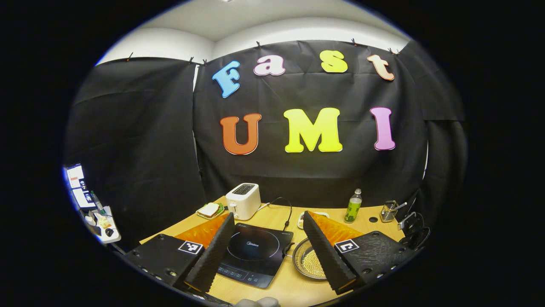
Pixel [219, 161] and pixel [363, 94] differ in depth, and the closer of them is pixel [363, 94].
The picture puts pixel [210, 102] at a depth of 962 millimeters.
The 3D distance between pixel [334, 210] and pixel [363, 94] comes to 842 millimeters.
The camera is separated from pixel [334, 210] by 660 millimeters.
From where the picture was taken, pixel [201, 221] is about 583 millimeters away.
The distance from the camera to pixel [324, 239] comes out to 81 millimeters.
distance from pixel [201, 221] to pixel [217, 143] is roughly 636 millimeters
